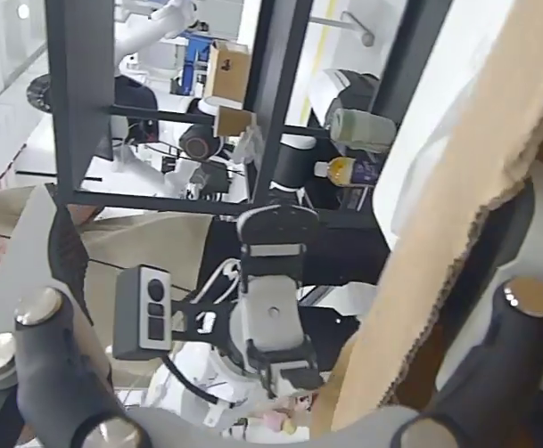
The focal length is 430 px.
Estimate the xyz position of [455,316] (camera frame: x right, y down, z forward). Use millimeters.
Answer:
(39, 21, 97)

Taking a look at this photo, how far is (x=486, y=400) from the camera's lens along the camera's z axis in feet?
0.230

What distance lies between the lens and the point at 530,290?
7.7 cm

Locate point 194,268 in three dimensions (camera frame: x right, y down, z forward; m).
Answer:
(-0.159, 0.097, 0.930)

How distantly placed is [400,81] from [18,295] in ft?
2.941

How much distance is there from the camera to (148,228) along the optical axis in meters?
0.911

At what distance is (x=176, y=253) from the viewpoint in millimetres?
918

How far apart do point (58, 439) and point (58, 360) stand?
1.2 cm

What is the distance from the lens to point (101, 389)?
77mm

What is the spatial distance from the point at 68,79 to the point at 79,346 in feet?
2.046

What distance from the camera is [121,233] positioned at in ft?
2.933

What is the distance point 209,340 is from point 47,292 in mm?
306

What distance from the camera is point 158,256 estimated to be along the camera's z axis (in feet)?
2.979

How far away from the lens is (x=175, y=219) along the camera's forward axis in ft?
3.036

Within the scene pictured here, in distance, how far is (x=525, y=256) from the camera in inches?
3.16

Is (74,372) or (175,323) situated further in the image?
(175,323)

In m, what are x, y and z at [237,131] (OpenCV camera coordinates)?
(-0.076, -0.179, 0.889)

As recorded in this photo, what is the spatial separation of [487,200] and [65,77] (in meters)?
0.642

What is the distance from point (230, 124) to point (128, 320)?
0.607m
